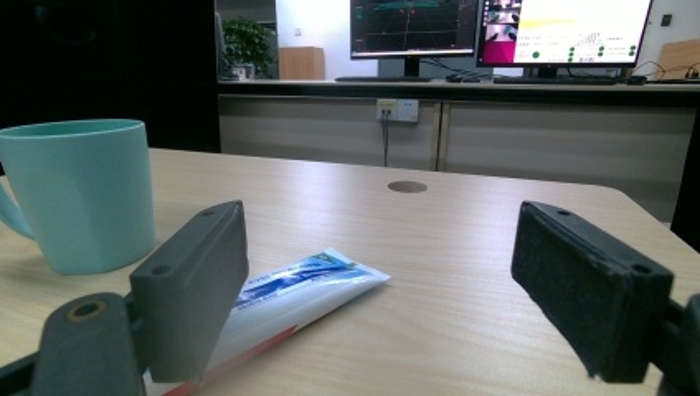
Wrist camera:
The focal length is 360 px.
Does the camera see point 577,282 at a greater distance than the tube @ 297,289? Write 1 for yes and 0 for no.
0
